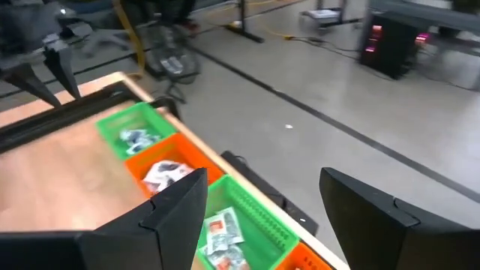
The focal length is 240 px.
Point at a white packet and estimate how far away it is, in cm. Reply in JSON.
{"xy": [234, 232], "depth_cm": 37.4}
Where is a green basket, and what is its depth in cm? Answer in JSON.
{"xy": [271, 242], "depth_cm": 36.4}
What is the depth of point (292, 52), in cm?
277.9
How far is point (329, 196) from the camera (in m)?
0.10
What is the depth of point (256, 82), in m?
2.33
